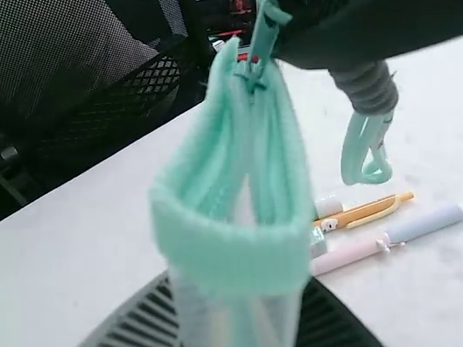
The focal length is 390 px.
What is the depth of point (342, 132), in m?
0.408
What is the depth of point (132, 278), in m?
0.348
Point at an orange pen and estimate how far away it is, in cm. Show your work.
Location: (359, 216)
Opposite edges: (321, 228), (413, 197)
Span in the image = sqrt((413 - 321)^2 + (228 - 197)^2) = 97 px
Physical span: about 7.8 cm
Depth = focal length * physical span / span in the image = 390 * 7.8 / 97 = 31.4 cm
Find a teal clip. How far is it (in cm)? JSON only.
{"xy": [271, 17], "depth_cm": 12.7}
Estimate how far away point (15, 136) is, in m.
0.635
